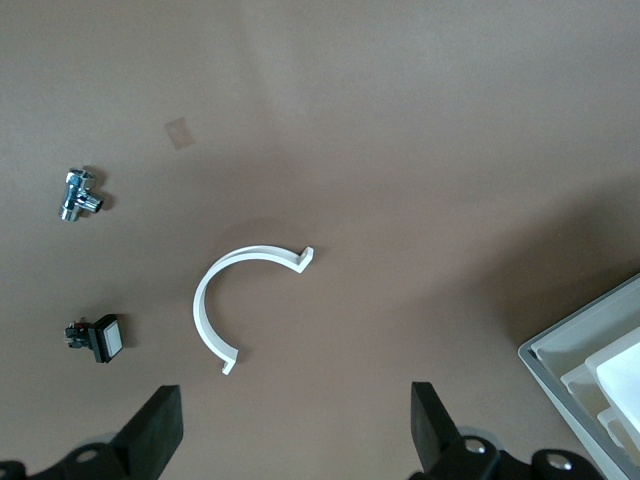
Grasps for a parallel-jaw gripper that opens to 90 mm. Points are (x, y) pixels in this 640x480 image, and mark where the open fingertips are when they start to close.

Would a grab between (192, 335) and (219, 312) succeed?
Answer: Yes

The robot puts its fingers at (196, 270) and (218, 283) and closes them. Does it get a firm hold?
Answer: Yes

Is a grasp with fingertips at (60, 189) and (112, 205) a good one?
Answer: Yes

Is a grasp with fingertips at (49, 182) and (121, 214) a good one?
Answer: Yes

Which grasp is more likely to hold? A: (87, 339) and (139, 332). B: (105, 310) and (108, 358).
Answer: B

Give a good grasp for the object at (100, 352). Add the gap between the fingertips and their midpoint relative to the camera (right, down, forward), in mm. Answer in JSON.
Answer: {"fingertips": [[63, 311], [84, 355]], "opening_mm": 66, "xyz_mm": [-311, 112, 480]}

